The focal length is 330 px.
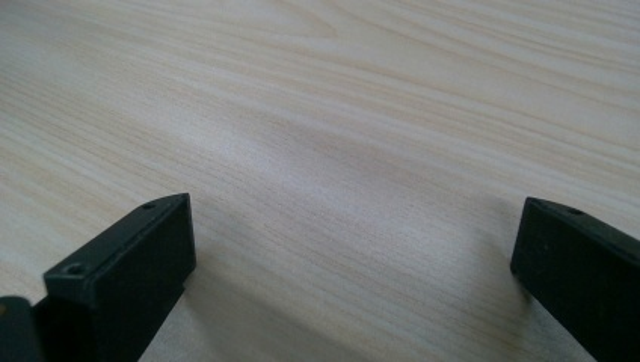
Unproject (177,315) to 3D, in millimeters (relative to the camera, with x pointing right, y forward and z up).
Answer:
(-40, 92, -38)

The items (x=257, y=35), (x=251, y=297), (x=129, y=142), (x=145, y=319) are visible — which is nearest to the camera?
(x=145, y=319)

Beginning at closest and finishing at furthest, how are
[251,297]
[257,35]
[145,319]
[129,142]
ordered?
1. [145,319]
2. [251,297]
3. [129,142]
4. [257,35]

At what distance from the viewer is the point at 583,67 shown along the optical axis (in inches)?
5.22

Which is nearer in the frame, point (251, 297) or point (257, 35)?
point (251, 297)

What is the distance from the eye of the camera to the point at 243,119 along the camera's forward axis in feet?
0.40

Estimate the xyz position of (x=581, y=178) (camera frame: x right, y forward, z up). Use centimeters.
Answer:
(8.9, 11.0, 0.1)

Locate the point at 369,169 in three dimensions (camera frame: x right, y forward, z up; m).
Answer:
(0.017, 0.112, 0.004)

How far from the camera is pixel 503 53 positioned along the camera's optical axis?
0.446 feet

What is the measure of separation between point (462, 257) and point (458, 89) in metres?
0.07

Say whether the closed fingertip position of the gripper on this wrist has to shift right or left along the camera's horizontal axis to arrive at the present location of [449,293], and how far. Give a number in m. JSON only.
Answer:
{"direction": "right", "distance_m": 0.029}

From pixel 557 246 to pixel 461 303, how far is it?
3.3 cm

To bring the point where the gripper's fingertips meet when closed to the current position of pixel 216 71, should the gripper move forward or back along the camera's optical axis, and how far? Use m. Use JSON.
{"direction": "forward", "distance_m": 0.019}

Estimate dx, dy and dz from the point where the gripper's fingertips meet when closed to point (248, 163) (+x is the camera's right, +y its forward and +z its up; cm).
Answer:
(-3.3, 0.1, 1.2)

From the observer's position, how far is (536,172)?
0.365ft

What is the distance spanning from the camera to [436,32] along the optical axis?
0.14 m

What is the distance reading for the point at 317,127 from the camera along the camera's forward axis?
120 mm

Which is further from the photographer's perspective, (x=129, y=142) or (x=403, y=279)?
(x=129, y=142)

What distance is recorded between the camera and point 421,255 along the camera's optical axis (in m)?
0.10

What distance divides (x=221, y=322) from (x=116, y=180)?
60 mm

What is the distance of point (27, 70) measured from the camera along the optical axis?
132mm

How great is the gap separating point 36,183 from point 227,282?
76 millimetres

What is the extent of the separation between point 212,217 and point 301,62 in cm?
7.2

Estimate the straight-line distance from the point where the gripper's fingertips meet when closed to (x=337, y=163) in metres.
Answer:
0.01

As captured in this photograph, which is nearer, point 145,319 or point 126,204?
point 145,319

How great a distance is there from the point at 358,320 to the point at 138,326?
0.180 ft

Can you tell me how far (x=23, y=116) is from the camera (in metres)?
0.12
